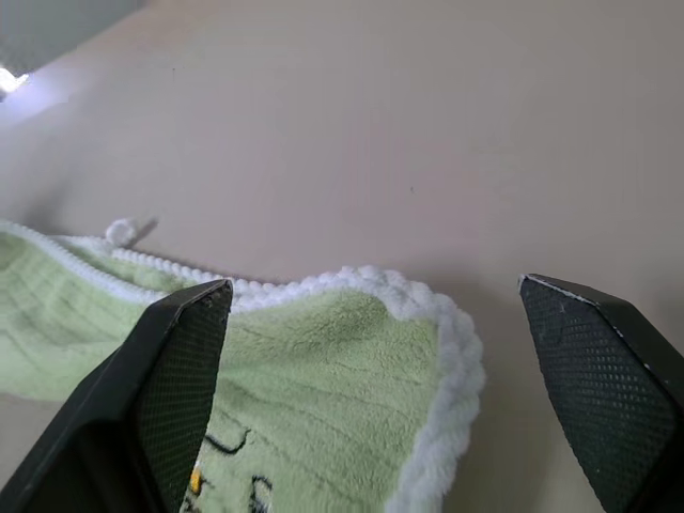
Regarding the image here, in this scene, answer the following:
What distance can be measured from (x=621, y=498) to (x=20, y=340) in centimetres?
31.8

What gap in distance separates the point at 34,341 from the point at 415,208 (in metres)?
0.246

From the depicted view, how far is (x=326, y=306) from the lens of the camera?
143 millimetres

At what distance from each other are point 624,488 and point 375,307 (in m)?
0.079

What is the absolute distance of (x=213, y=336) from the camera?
0.296 feet

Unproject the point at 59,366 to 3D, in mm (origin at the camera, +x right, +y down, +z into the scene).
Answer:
(-148, 58, 222)

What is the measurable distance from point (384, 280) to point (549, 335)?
2.34 inches

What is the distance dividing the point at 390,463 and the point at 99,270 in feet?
0.745

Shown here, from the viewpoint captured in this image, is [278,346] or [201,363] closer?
[201,363]

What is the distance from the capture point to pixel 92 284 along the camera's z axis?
258mm

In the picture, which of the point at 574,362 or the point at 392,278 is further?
the point at 392,278

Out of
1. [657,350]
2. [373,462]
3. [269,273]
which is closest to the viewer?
[657,350]

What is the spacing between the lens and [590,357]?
2.88 inches

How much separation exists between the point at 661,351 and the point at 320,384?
10.0 cm

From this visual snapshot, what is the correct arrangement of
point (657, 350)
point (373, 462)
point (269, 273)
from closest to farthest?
1. point (657, 350)
2. point (373, 462)
3. point (269, 273)

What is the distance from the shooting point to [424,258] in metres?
0.167

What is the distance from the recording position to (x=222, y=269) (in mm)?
226

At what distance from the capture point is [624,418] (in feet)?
0.212

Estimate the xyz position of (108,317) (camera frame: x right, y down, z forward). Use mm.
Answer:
(-123, 33, 225)

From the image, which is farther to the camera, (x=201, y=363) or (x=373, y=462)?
(x=373, y=462)

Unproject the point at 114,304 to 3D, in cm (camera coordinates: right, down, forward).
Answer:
(-12.2, 2.6, 23.0)

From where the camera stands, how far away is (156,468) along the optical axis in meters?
0.062

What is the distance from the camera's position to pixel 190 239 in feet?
0.840
